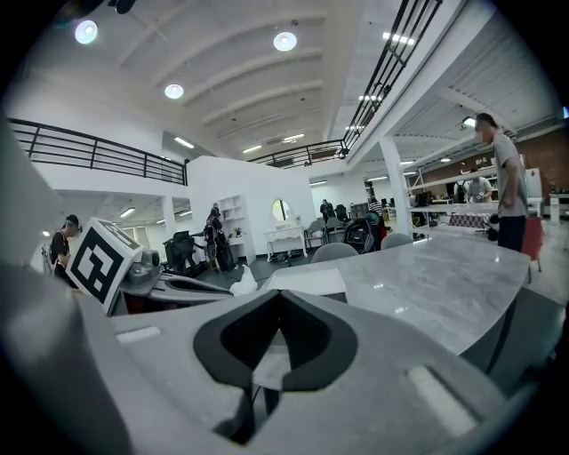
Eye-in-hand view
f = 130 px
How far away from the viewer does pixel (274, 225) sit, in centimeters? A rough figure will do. around 364 centimeters
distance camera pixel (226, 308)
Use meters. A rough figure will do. around 0.07 meters
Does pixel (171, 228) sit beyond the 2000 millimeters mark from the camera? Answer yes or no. yes
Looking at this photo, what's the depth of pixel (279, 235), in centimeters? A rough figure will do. around 337 centimeters
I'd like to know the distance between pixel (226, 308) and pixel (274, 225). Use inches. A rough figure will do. around 141 inches
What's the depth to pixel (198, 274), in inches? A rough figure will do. around 120 inches
